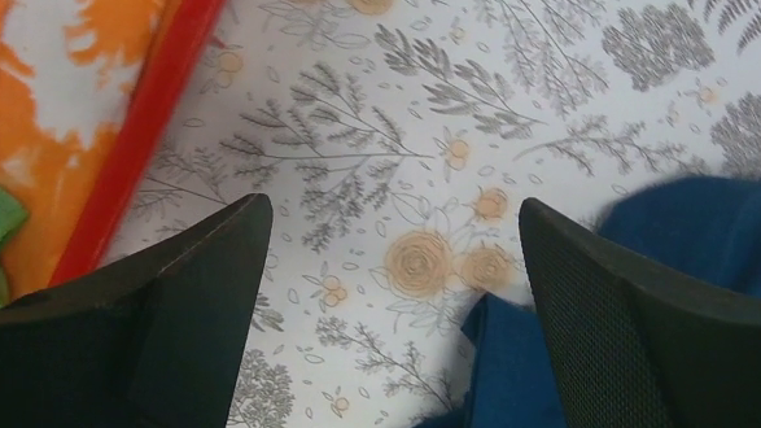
quick one: in the image, would the floral cloth at (476,22) go down or up to get to the blue cloth at (744,236)? down
is the claw on the right of the blue cloth at (744,236)? True or false? False.
Which direction, right or left, gets the blue cloth at (744,236) over to the floral cloth at (476,22)? left
Would the fingertips stop short of the floral cloth at (476,22) with the gripper advancing 4in? True or false? True.
